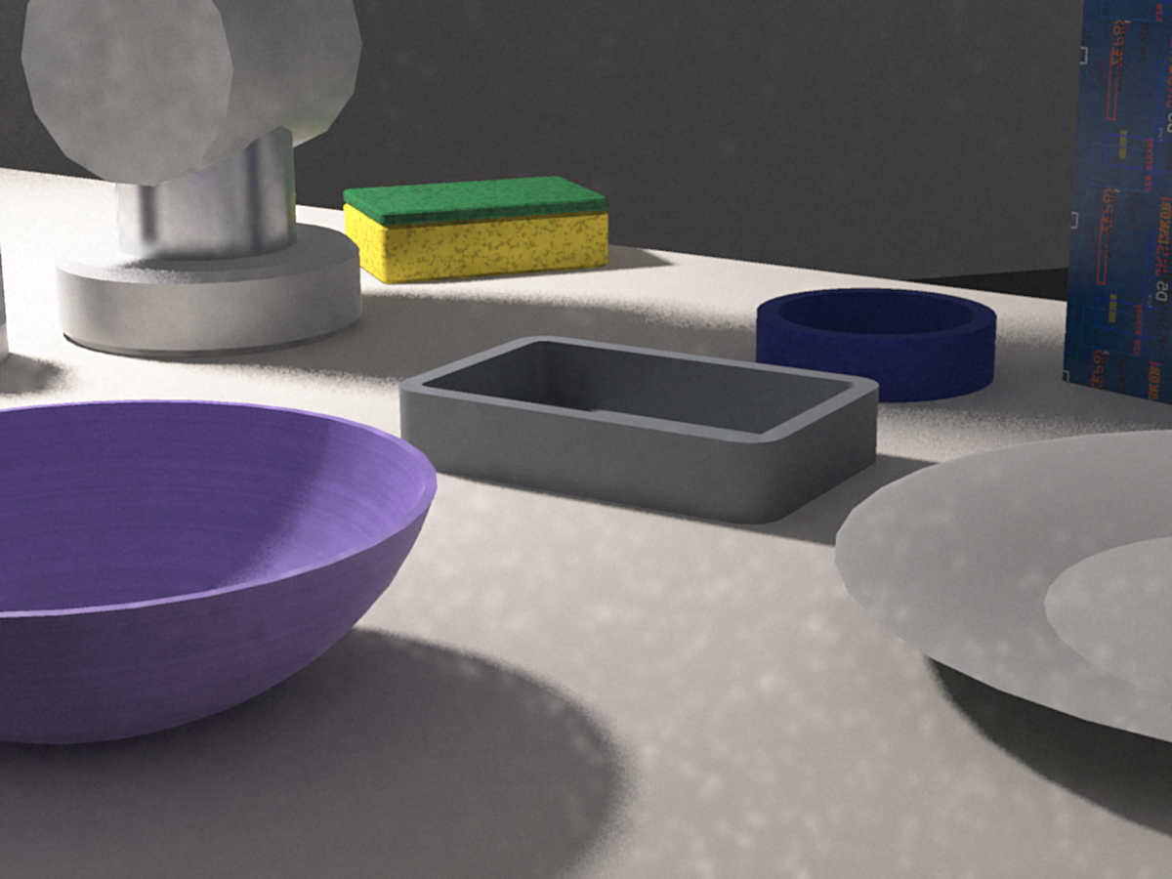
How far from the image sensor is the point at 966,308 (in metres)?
0.84

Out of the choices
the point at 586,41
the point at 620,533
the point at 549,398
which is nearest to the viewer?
the point at 620,533

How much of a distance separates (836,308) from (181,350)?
264mm

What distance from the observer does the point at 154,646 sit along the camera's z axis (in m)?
0.46

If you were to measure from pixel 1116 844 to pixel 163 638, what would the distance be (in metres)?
0.20

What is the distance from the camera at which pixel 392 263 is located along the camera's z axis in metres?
1.00

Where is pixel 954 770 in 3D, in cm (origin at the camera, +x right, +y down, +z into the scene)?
(8.3, 7.5, 48.4)

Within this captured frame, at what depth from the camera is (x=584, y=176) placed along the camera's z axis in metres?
3.81

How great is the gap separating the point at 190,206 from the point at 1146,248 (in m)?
0.38

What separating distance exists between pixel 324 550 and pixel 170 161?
0.33 m

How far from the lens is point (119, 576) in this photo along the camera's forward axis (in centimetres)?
58.7

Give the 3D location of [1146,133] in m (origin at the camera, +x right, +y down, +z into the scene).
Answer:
(0.201, -0.110, 0.772)

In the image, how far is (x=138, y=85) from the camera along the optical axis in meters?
0.85

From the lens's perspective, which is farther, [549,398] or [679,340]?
[679,340]

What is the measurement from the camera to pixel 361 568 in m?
0.48

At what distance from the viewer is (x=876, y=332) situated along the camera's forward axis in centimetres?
87.0

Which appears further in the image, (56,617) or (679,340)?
(679,340)
